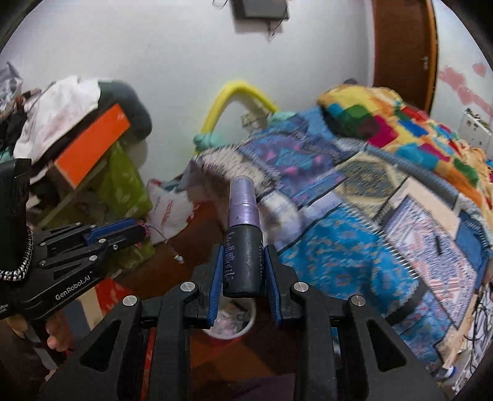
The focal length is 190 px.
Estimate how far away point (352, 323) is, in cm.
5.2
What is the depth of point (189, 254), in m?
0.849
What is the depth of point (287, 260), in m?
0.345
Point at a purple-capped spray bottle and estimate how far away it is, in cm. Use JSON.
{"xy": [243, 280], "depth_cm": 9.5}
